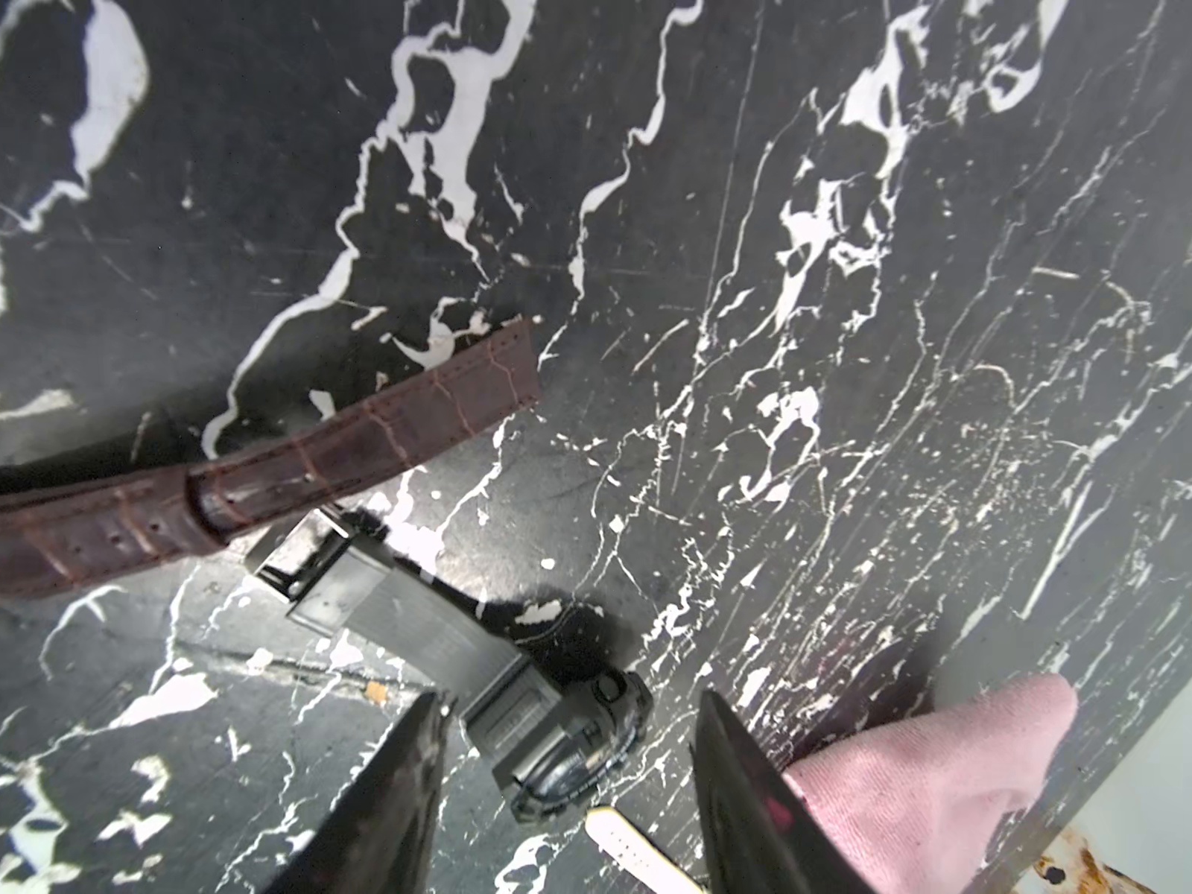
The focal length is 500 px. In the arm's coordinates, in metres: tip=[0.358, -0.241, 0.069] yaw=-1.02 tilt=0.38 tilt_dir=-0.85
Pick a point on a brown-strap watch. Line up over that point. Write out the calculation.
Brown-strap watch: at (220, 480)
Where the gripper would land: (505, 550)
Gap right in the image ≈ -0.058 m
Gap up in the image ≈ 0.037 m
Image right, in the arm's axes = (cos(yaw), sin(yaw)) = (cos(-1.02), sin(-1.02)) = (0.523, -0.852)
Image up, in the arm's axes = (-sin(yaw), cos(yaw)) = (0.852, 0.523)
Move = gap right * image right + gap up * image up = -0.058 * (0.523, -0.852) + 0.037 * (0.852, 0.523) = (0.001, 0.069) m
Target = tip + move = (0.358, -0.241) + (0.001, 0.069) = (0.359, -0.172) m
Length of the move = sqrt(0.001^2 + 0.069^2) = 0.069 m
Already lined up (within 0.02 m)? 0.069 >= 0.02, so no
